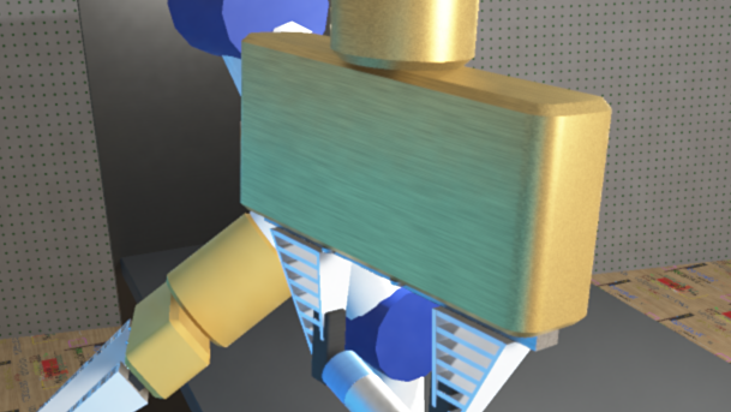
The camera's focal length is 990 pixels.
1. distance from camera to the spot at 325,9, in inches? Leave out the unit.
27.4
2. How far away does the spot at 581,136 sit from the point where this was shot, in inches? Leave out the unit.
9.5
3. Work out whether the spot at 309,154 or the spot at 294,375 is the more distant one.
spot at 294,375
